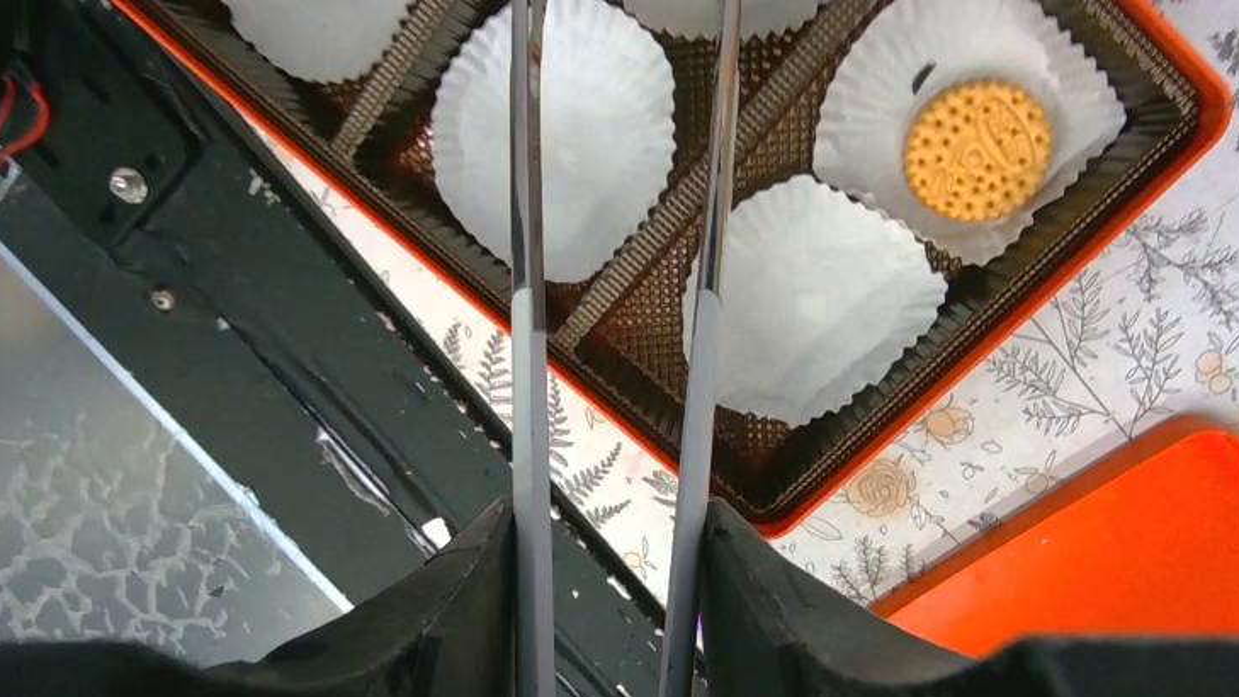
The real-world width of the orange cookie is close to 4.7 centimeters.
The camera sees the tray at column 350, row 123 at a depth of 25.3 centimeters.
